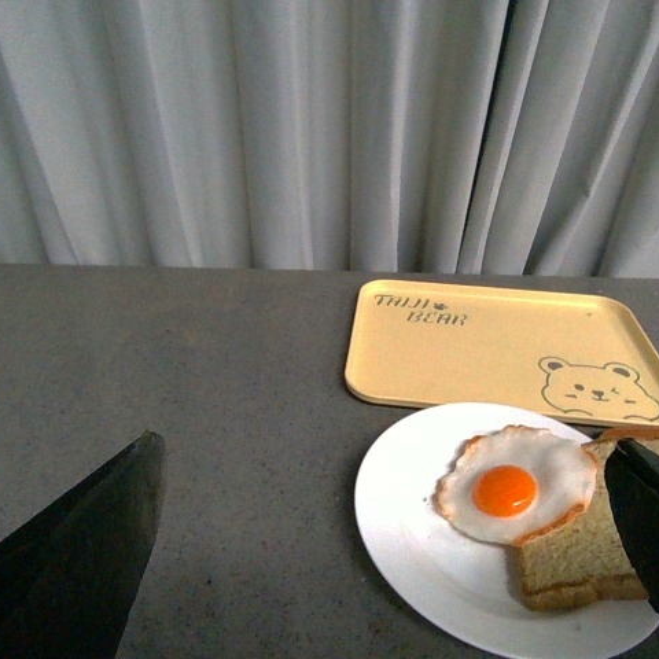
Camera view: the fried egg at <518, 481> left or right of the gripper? right
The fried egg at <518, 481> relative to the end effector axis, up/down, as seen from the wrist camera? down 0.191 m
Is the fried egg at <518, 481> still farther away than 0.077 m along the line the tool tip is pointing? yes
